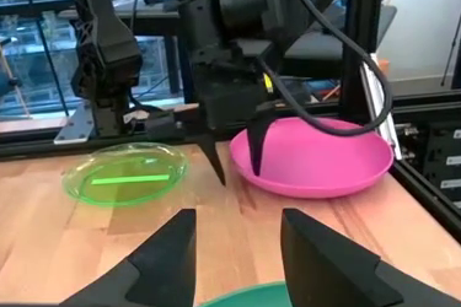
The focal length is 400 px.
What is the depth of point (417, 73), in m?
3.212
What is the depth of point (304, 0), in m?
0.354
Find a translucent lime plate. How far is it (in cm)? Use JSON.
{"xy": [129, 173], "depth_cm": 51.1}
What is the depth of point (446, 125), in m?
0.583
